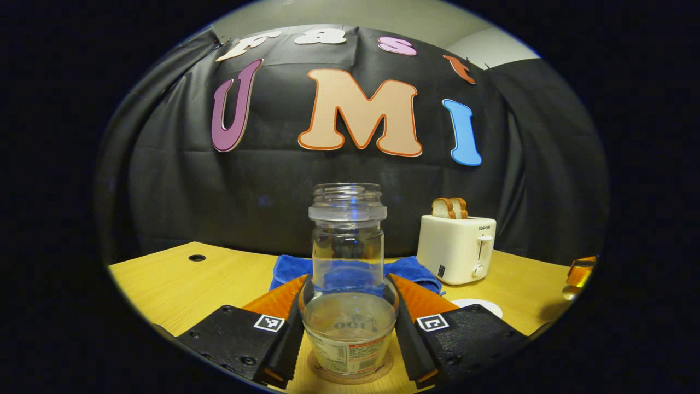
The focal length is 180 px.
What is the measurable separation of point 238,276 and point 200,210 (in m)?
0.294

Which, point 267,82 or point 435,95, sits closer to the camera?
point 267,82

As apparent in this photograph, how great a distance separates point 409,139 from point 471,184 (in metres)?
0.289

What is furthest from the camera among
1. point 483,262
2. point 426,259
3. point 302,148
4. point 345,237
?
point 302,148

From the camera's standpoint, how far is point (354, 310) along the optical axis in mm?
75

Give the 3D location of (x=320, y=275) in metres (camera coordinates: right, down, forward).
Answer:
(-0.016, 0.047, 0.088)

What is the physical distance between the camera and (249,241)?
0.449m

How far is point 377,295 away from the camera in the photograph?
0.277 feet

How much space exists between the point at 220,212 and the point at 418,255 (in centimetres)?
58.5

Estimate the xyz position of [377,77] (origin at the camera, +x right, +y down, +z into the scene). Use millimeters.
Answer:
(87, -430, 409)

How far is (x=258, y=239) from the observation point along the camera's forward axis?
1.477 ft

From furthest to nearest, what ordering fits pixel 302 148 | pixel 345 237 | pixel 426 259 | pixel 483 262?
pixel 302 148 > pixel 426 259 > pixel 483 262 > pixel 345 237

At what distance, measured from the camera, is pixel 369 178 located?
428 mm

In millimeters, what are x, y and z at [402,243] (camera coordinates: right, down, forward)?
(147, 134, 448)

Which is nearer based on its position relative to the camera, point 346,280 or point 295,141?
point 346,280

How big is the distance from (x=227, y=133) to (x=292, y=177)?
0.271 m

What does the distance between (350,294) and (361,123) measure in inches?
16.95

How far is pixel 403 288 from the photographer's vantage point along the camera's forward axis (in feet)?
0.347

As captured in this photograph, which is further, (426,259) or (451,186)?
(451,186)

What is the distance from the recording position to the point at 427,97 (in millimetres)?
448

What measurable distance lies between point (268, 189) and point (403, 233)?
1.273 ft

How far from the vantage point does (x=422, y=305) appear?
0.260 ft

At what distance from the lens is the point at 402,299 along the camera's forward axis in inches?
3.60
